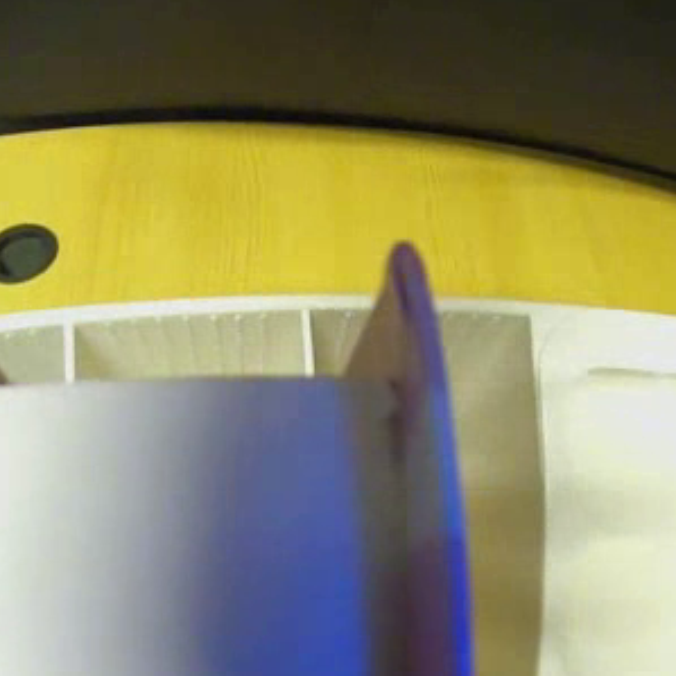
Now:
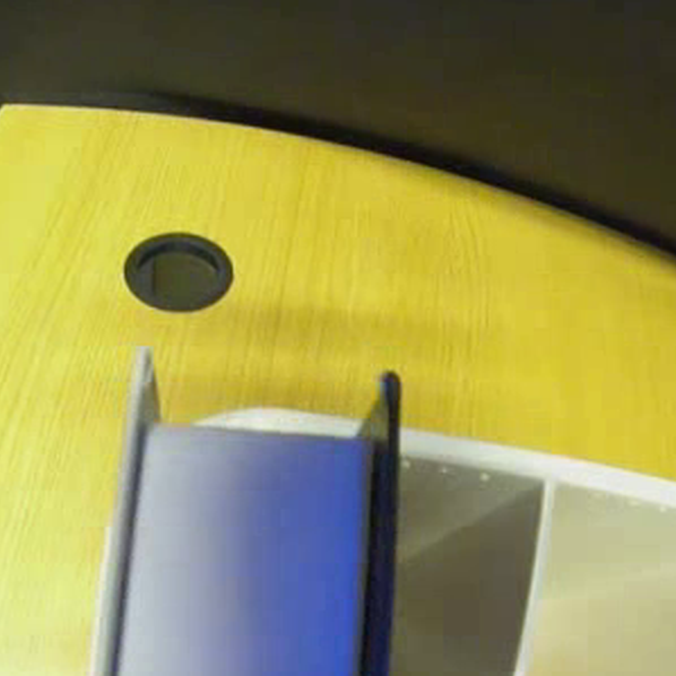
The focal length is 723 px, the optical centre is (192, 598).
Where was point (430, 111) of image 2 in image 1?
[176, 85]
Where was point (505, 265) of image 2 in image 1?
[286, 184]
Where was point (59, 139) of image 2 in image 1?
out of view
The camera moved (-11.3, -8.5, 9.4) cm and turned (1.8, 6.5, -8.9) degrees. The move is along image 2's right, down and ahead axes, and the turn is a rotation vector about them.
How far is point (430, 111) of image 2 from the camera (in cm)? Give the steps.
Match in image 1: (176, 85)
Lens distortion: too large to triangulate
Depth by eye ~ 27.0 cm
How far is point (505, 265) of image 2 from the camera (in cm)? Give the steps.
Match in image 1: (286, 184)
Lens distortion: too large to triangulate
Depth by eye ~ 34.4 cm
